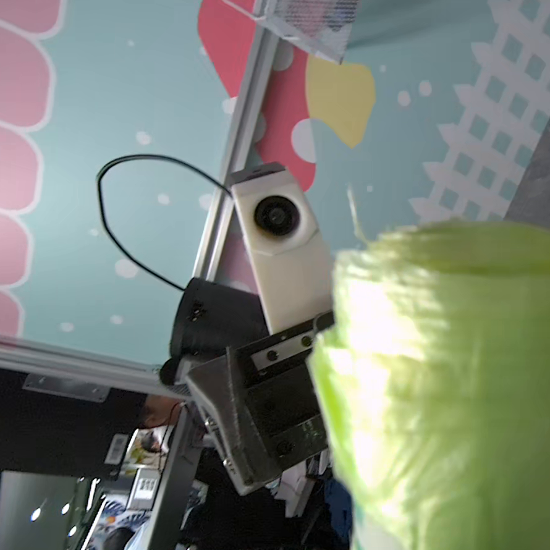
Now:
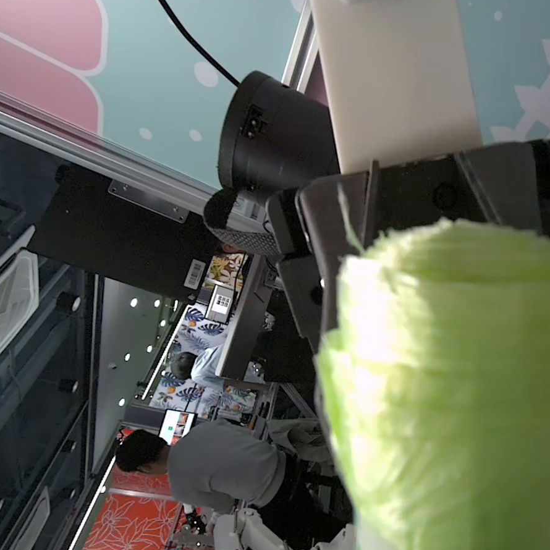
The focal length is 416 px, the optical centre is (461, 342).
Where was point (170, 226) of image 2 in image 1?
[88, 408]
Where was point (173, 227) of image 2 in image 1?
[92, 408]
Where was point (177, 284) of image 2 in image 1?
[96, 464]
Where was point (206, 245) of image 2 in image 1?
[129, 420]
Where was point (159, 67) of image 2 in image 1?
[80, 270]
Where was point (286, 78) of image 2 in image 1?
[199, 260]
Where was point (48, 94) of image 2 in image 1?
out of view
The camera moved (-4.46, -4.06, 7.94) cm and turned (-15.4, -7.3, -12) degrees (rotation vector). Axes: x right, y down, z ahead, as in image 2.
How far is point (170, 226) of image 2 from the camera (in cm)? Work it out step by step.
Same point in image 1: (88, 408)
Lens distortion: small, but non-square pixels can throw off triangulation
Depth ≈ 72.2 cm
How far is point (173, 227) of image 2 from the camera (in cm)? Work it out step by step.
Same point in image 1: (92, 408)
Lens distortion: small, but non-square pixels can throw off triangulation
Depth ≈ 72.7 cm
